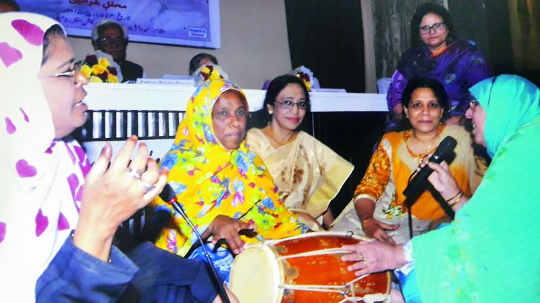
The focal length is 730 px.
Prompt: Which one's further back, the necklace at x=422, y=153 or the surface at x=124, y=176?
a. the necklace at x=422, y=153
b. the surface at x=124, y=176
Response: a

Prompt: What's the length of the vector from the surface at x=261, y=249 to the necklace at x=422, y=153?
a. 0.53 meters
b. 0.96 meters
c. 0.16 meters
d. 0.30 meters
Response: b

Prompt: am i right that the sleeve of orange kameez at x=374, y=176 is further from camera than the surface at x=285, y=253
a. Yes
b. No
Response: a

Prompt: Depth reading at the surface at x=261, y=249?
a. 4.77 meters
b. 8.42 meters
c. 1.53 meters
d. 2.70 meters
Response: d

